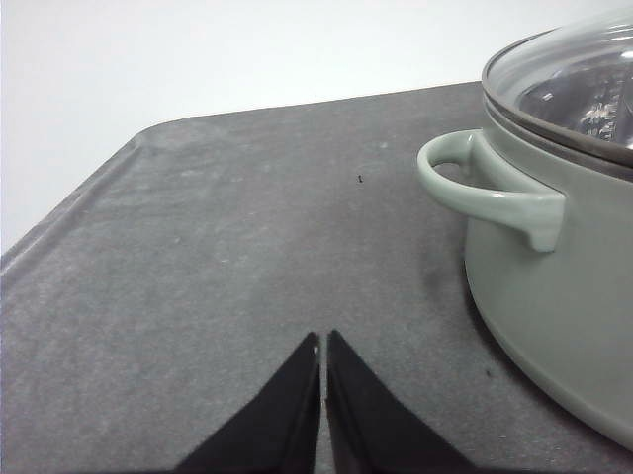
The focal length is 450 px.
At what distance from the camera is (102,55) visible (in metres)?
0.705

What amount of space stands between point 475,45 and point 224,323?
57.5 centimetres

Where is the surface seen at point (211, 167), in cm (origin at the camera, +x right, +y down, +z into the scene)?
(-15.0, -8.8, 57.1)

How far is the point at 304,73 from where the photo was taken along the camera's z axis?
706 mm

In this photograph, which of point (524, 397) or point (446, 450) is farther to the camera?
point (524, 397)

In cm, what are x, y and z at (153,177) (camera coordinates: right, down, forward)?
(-22.2, -7.5, 56.9)

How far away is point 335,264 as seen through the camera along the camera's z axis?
0.360 metres

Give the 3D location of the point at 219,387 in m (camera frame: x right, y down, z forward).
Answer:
(-0.067, 0.092, 0.273)

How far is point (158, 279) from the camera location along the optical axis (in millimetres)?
376

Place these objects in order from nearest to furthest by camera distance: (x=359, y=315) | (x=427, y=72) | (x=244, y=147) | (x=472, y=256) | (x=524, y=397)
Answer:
1. (x=524, y=397)
2. (x=472, y=256)
3. (x=359, y=315)
4. (x=244, y=147)
5. (x=427, y=72)

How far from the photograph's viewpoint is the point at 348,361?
10.7cm

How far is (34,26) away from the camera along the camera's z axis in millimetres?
682

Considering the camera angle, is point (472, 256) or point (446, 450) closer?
point (446, 450)

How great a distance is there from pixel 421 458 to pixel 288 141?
57.0cm

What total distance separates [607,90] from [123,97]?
69.7 centimetres

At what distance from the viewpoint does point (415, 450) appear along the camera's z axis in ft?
0.239

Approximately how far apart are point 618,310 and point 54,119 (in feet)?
2.796

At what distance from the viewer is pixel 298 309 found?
32.1 cm

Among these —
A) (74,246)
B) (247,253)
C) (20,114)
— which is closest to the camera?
(247,253)

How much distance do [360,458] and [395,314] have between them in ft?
0.773

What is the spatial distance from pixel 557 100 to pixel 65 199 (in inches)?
20.79

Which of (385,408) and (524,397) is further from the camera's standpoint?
(524,397)

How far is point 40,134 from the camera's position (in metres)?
0.771
